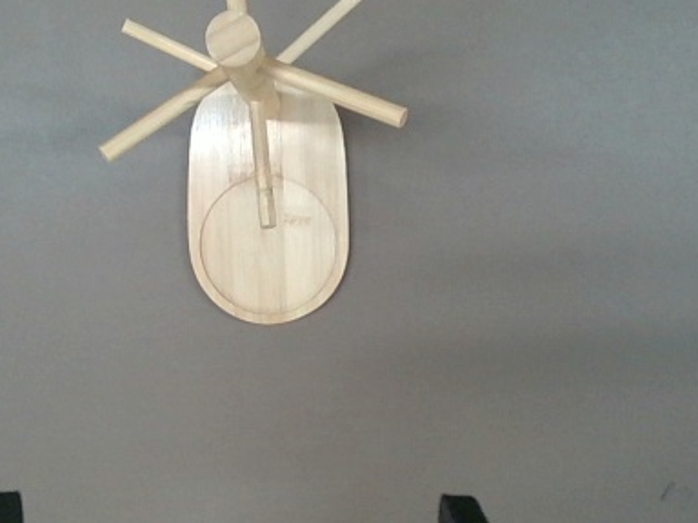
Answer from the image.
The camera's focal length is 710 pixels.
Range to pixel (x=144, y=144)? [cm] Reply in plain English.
The distance between the lens and pixel (x=144, y=144) is 59.9 cm.
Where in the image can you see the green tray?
This image doesn't seem to have a green tray in it.
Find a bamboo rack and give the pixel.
(x=264, y=144)
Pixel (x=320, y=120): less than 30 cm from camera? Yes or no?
No
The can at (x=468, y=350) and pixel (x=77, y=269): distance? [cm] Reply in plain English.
I don't see the can anywhere in the frame.
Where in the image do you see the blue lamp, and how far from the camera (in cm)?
I can't see the blue lamp here.
